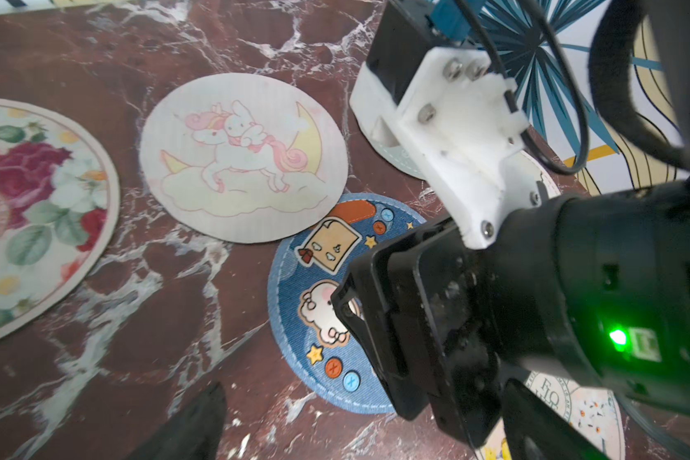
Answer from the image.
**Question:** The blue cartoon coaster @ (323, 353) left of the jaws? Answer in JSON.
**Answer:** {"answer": true}

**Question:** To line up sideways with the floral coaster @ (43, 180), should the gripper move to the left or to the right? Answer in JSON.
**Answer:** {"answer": "left"}

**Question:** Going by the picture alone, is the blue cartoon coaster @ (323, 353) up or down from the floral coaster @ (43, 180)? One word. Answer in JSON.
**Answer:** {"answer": "down"}

